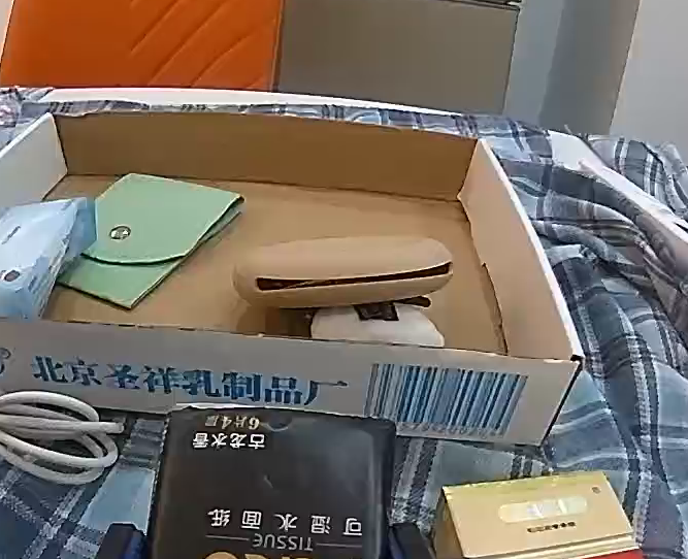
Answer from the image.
farther from camera: the spot at 128,173 or the spot at 602,54? Answer in a sentence. Comparing the spot at 602,54 and the spot at 128,173, the more distant object is the spot at 602,54.
Does this frame include the cardboard box? Return a boolean. True
